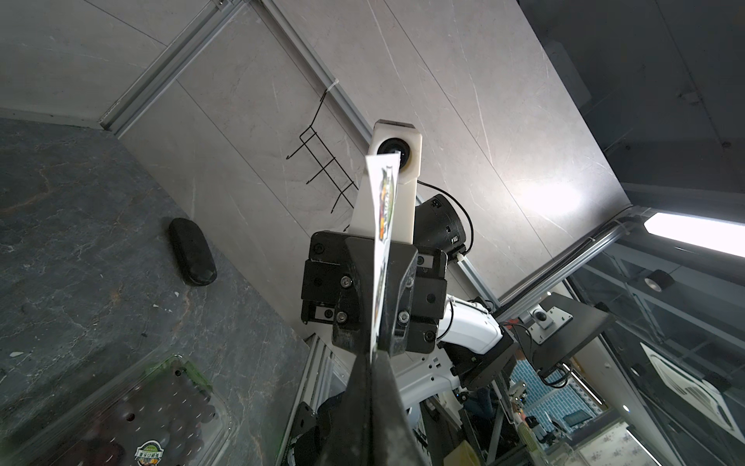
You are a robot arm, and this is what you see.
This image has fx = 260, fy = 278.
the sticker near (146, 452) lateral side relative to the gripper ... left
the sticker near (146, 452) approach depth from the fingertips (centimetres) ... 7.3
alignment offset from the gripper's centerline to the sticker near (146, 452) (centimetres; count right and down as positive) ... -22.7, 22.2
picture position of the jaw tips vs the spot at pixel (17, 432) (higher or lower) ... higher
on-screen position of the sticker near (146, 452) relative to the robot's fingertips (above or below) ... below
